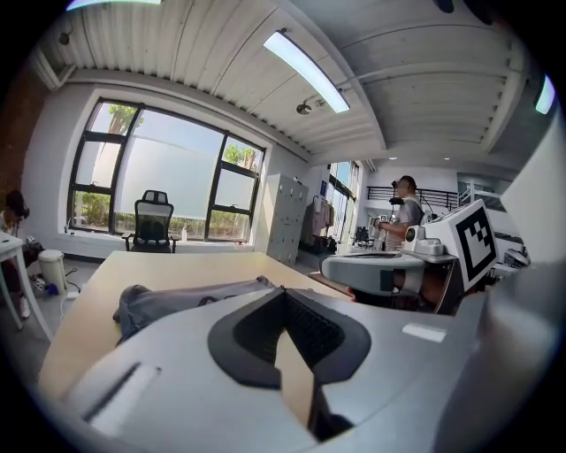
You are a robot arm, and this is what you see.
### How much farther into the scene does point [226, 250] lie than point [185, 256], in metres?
1.66 m

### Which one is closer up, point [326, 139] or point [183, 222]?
Point [183, 222]

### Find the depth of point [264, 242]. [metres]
2.43 m

